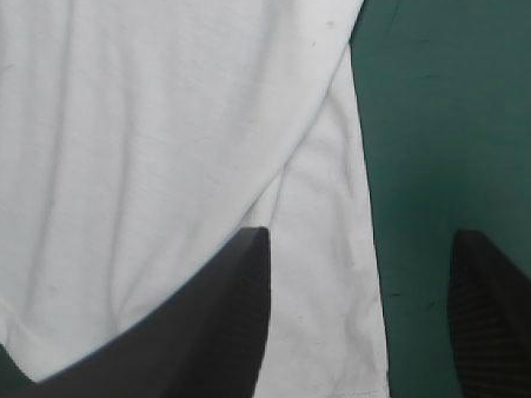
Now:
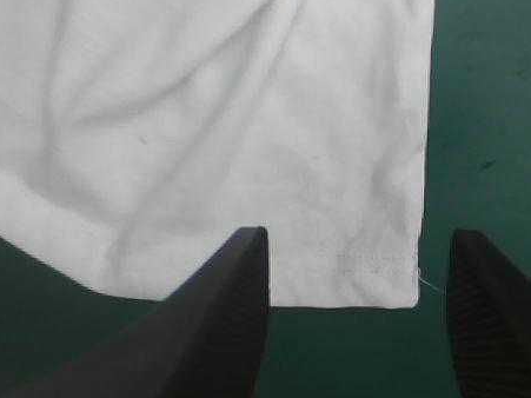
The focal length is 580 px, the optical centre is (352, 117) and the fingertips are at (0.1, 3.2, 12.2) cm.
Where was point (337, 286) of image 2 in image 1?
out of view
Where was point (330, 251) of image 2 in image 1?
[323, 393]
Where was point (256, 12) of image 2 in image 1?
[246, 213]
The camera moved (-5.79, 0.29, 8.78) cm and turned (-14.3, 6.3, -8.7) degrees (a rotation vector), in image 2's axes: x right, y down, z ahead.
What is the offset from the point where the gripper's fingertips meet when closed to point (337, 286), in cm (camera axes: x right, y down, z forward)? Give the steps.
Match in image 1: out of view, so can't triangulate
Depth by eye ≈ 24.4 cm
Right of the camera = (x − centre x) × depth / focal length = (337 − 352) × 24.4 / 580 = -0.6 cm
Down from the camera = (y − centre y) × depth / focal length = (286 − 117) × 24.4 / 580 = 7.1 cm
Offset = (right, down, depth) − fingertips = (-0.6, 7.1, 24.4) − (0.1, 3.2, 12.2) = (-0.7, 3.9, 12.2) cm
If I closed now, would that point be between the fingertips? no
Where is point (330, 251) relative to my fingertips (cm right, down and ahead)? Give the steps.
Match in image 1: (323, 393)
Lens distortion: small
Corrected for the turn = (323, 393) rotated by (14.3, -6.3, 8.7) degrees = (235, 223)
Disparity in x = 235 − 330 = -95 px
Pixels from centre = 235 − 352 = -117 px
Depth = (focal length × move right − pixels from centre × move ahead) / disparity = (580 × (-5.79) − (-117) × 8.78) / (-95) = (-3358.2 − (-1027.26)) / (-95) = -2330.94 / (-95) = 24.5 cm
Right of the camera = (x − centre x) × depth / focal length = (330 − 352) × 24.5 / 580 = -0.9 cm
Down from the camera = (y − centre y) × depth / focal length = (251 − 117) × 24.5 / 580 = 5.7 cm
Offset = (right, down, depth) − fingertips = (-0.9, 5.7, 24.5) − (0.1, 3.2, 12.2) = (-1.0, 2.5, 12.3) cm
If I closed now, would that point be between the fingertips? no
